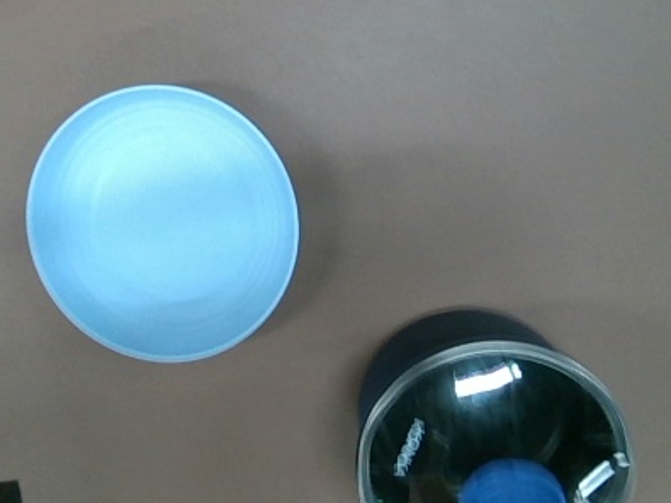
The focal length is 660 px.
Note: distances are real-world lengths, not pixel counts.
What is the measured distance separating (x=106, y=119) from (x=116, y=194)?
0.055 meters

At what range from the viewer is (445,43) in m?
0.458

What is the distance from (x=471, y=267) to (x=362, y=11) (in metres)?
0.197

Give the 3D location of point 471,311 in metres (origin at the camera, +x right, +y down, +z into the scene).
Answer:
(0.099, 0.044, 0.499)

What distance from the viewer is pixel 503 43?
0.458 m

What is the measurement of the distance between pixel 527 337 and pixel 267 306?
0.185 m

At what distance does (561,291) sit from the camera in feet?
1.626

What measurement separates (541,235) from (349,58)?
0.185 metres

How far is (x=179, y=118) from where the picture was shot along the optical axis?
45.6cm

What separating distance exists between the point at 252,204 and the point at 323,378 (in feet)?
0.477

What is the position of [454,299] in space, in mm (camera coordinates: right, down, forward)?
(86, 36, 496)

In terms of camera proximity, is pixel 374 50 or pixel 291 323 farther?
pixel 291 323

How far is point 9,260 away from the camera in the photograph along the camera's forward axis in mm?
486

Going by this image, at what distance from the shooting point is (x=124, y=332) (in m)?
0.483

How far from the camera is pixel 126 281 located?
48.4cm

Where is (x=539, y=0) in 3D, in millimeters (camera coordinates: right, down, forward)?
(135, -167, 453)

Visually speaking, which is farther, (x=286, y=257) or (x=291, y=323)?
(x=291, y=323)

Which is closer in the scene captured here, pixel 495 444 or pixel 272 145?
pixel 495 444

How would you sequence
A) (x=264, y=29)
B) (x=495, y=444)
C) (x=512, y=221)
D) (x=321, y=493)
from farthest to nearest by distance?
(x=321, y=493) > (x=512, y=221) > (x=264, y=29) > (x=495, y=444)

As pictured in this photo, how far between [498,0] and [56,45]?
0.309 metres

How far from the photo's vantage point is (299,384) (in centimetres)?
51.0

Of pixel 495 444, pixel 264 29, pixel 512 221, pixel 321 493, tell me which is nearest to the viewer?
pixel 495 444

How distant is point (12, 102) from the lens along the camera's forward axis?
461mm
